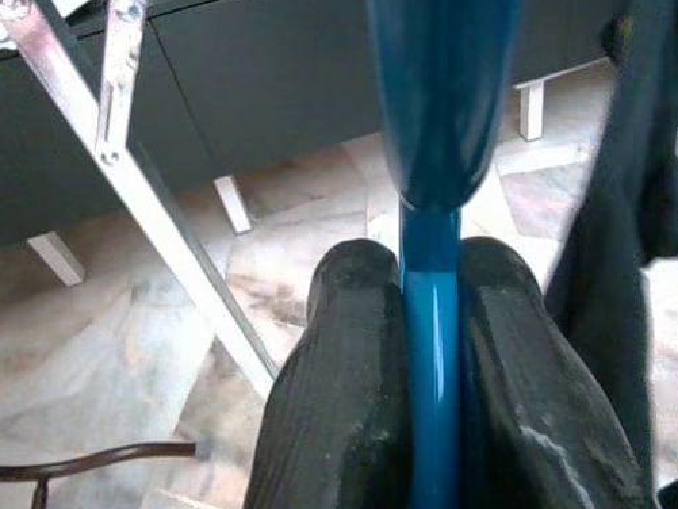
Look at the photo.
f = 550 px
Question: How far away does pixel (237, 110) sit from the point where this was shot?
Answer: Pixel (237, 110) sits about 100.8 centimeters away.

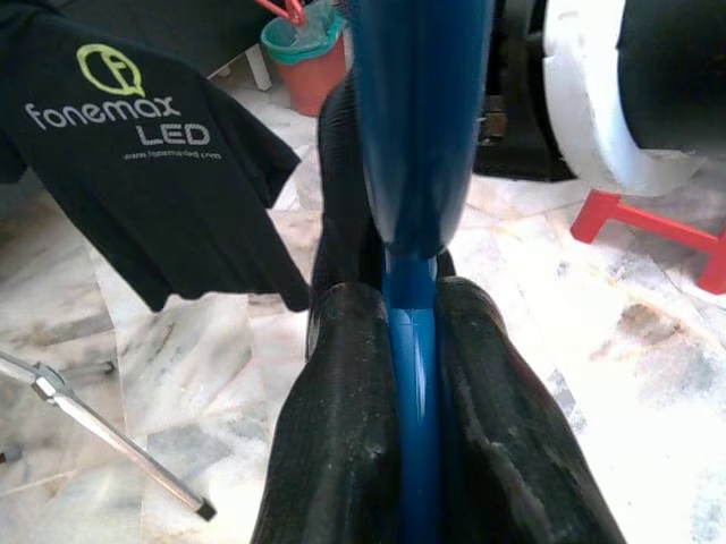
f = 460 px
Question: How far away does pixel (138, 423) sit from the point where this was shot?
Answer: Pixel (138, 423) sits about 100.1 centimeters away.

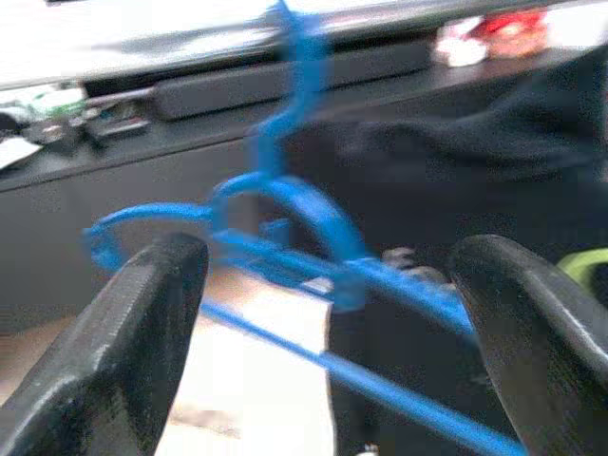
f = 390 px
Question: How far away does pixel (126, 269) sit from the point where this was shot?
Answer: Pixel (126, 269) sits about 7.1 centimeters away.

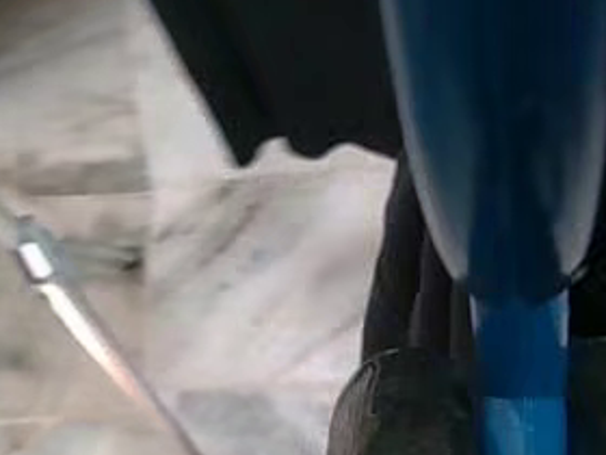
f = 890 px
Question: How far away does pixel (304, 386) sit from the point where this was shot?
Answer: Pixel (304, 386) sits about 101.6 centimeters away.

